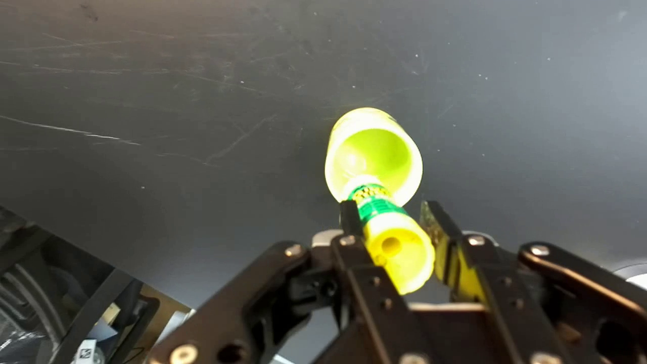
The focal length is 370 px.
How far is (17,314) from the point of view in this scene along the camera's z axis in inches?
26.08

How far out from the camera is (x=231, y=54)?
389 mm

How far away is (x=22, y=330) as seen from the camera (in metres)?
0.68

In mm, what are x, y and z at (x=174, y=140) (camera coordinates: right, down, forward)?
(-174, -49, 426)

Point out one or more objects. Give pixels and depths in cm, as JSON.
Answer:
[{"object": "cup", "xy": [376, 151], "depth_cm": 38.6}]

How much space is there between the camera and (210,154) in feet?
1.41

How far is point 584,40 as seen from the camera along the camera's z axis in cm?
37.3

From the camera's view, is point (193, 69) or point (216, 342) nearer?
point (216, 342)

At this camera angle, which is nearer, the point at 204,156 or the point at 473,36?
the point at 473,36

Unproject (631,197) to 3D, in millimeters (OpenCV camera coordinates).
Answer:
(355, 16, 431)

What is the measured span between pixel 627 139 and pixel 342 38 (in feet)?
1.08

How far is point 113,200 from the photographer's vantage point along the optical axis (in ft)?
1.50

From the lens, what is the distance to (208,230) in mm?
468

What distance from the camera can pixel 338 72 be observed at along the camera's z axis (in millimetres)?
391

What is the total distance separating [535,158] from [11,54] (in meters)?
0.58

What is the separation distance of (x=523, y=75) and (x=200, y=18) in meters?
0.34

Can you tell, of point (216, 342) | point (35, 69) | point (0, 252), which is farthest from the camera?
point (0, 252)

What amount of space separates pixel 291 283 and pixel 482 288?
5.3 centimetres
